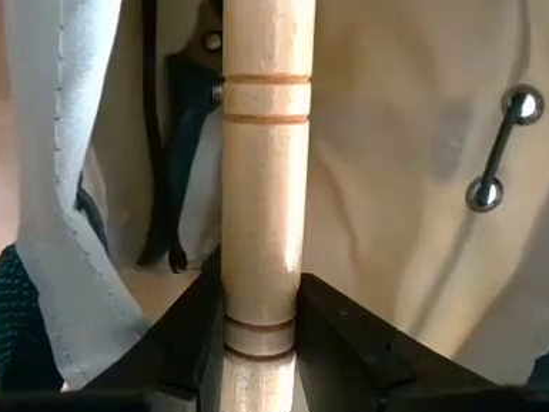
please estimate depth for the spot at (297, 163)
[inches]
3.6

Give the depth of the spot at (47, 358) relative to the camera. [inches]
3.3

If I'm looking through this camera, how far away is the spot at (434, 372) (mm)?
65

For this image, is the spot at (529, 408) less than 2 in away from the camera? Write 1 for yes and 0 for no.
1

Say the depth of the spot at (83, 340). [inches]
3.3

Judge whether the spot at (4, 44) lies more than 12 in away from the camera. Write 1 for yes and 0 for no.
0

